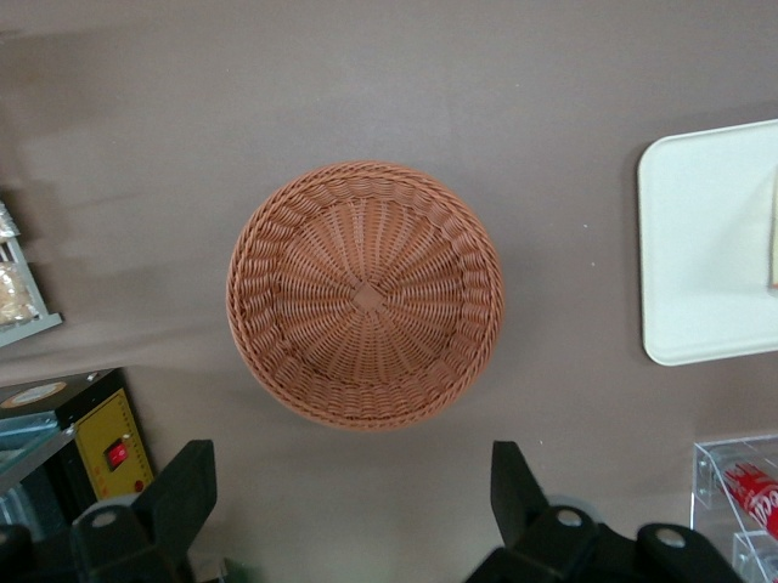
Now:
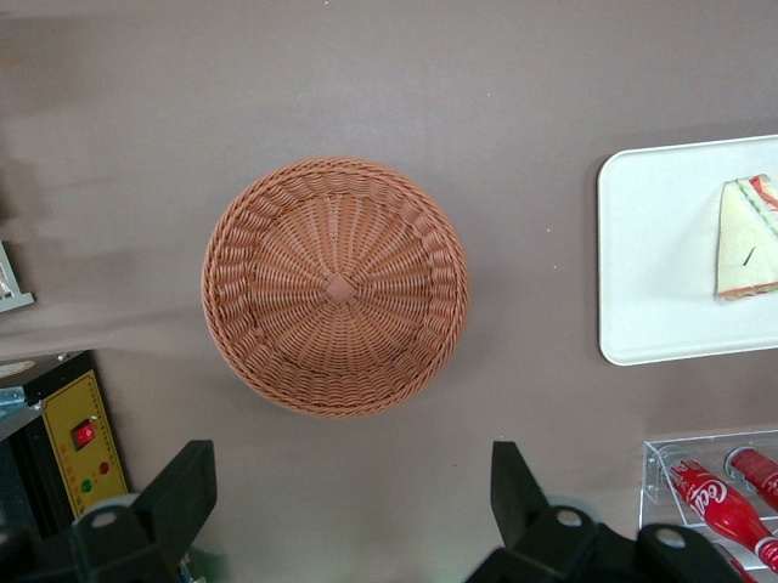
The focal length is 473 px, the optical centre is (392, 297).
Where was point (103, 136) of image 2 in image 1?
[121, 151]
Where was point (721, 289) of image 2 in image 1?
[775, 281]
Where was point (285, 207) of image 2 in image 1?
[307, 215]
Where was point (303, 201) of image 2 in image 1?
[326, 207]
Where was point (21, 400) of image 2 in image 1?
[53, 424]
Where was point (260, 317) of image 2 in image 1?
[287, 329]
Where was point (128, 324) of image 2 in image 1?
[155, 341]
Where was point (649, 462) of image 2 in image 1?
[700, 465]
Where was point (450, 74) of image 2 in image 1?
[475, 66]
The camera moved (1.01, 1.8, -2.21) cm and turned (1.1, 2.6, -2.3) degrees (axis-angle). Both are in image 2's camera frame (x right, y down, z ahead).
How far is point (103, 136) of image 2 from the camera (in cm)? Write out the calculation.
In image 1: (121, 151)
Lens distortion: small
Corrected for the turn = (121, 151) rotated by (-1.1, -2.6, 2.3) degrees = (100, 146)
Parallax in y = 146 - 136 = 10 px
Pixels from centre = 146 - 297 = -151 px
Depth = (focal length × move down - pixels from centre × move ahead) / parallax = (473 × 1.8 - (-151) × (-2.21)) / 10 = (851.4 - 333.71) / 10 = 517.69 / 10 = 51.8 cm
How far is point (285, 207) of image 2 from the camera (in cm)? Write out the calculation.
In image 1: (307, 215)
Lens distortion: small
Corrected for the turn = (307, 215) rotated by (-1.1, -2.6, 2.3) degrees = (288, 220)
Parallax in y = 220 - 207 = 13 px
Pixels from centre = 220 - 297 = -77 px
Depth = (focal length × move down - pixels from centre × move ahead) / parallax = (473 × 1.8 - (-77) × (-2.21)) / 13 = (851.4 - 170.17) / 13 = 681.23 / 13 = 52.4 cm
